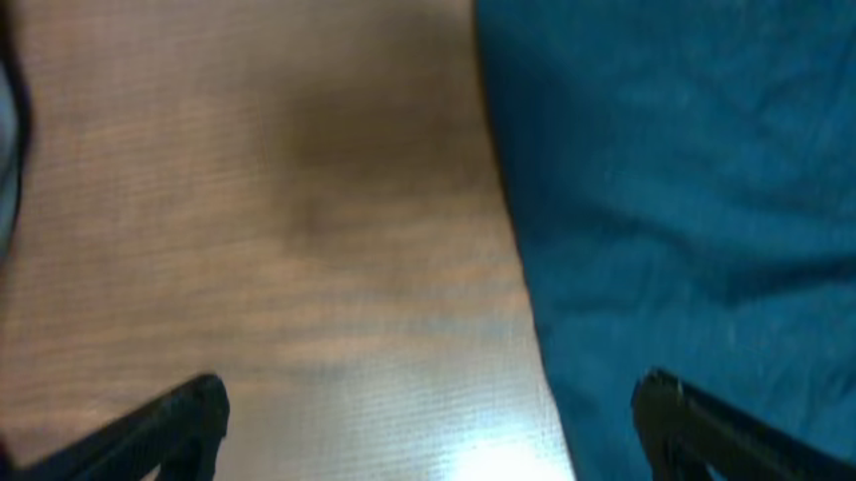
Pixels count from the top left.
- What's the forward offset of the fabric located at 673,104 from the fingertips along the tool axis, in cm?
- 14.7 centimeters in the pointing direction.
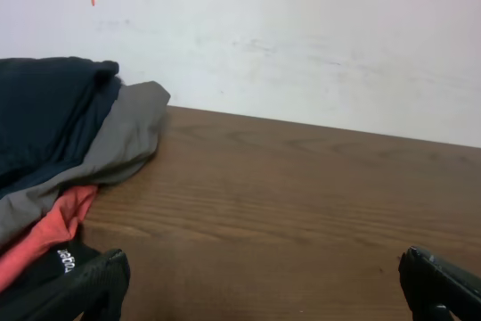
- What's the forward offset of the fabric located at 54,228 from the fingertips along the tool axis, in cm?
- 12.0 centimeters in the pointing direction.
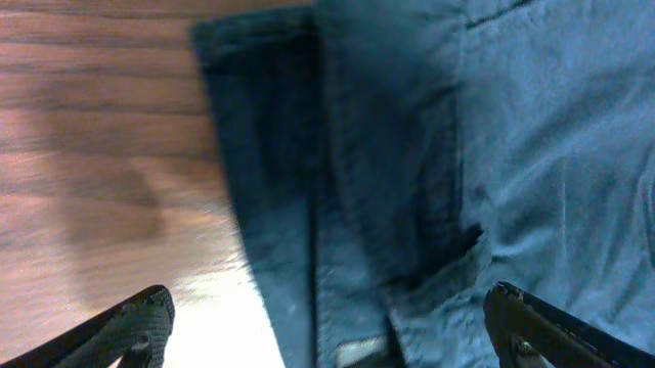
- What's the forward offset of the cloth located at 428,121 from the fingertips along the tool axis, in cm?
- 6.5 centimeters in the pointing direction.
